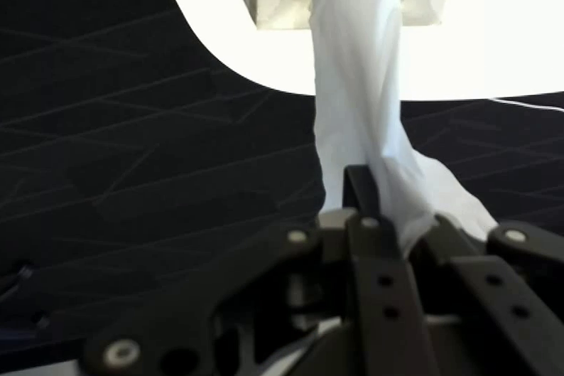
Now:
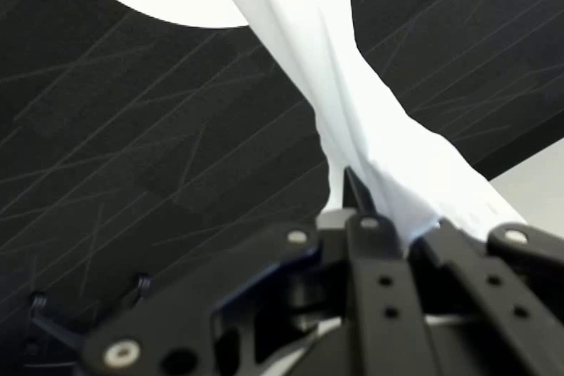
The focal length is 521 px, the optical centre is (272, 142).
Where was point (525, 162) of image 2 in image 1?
hidden
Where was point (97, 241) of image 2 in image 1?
[0, 213]
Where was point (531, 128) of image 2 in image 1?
hidden
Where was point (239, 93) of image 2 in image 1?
[202, 130]
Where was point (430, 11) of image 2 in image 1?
hidden
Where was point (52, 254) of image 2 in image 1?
out of view
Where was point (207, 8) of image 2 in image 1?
[257, 62]
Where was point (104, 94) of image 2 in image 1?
[79, 79]
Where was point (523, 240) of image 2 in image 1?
on the gripper
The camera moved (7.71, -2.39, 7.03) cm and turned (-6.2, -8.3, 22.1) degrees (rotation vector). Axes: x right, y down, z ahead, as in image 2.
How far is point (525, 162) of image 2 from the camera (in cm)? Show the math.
In image 1: hidden, so can't triangulate
Depth ≈ 201.8 cm
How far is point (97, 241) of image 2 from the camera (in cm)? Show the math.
In image 1: (0, 213)
Lens distortion: small
With the camera's turn undone = (0, 213) rotated by (6.2, 8.3, -22.1) degrees = (124, 231)
Disparity in x = 124 - 97 = 27 px
Pixels from centre = 124 - 272 = -148 px
Depth = (focal length × move right - pixels from centre × move ahead) / disparity = (521 × 7.71 - (-148) × 7.03) / 27 = (4016.91 - (-1040.44)) / 27 = 5057.35 / 27 = 187.3 cm
